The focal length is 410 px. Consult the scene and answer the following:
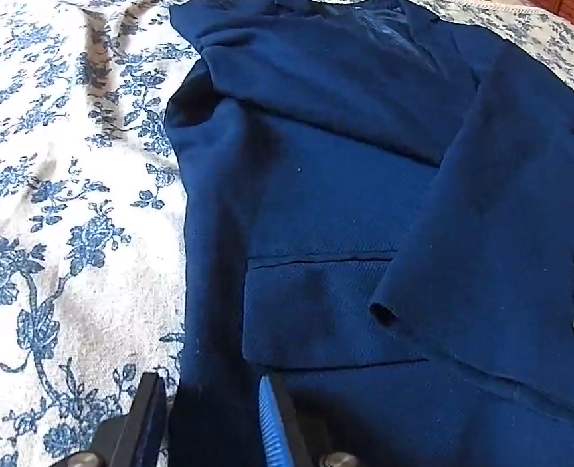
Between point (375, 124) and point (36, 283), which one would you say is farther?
point (375, 124)

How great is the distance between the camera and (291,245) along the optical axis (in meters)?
0.164

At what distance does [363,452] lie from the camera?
0.108 metres

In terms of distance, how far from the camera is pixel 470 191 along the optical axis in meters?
0.196

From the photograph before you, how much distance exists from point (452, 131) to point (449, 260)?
0.139 m

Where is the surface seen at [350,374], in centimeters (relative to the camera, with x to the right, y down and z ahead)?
(2.2, 4.5, 12.6)

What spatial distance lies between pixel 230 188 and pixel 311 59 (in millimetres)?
133

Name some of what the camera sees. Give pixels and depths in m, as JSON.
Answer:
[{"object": "navy blue suit jacket", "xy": [353, 185], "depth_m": 0.202}]

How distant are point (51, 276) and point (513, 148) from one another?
0.941 feet

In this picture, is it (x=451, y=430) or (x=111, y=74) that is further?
(x=111, y=74)

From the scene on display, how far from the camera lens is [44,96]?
0.259m

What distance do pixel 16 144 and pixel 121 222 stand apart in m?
0.119

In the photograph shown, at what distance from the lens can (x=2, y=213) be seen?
6.73 inches

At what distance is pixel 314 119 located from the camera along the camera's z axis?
23.7 centimetres

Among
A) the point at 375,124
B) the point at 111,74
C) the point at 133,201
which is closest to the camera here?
the point at 133,201

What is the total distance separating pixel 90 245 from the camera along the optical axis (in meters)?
0.165

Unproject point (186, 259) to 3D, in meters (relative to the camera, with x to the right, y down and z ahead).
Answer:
(-0.038, 0.010, 0.151)

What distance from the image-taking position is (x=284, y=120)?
0.243m
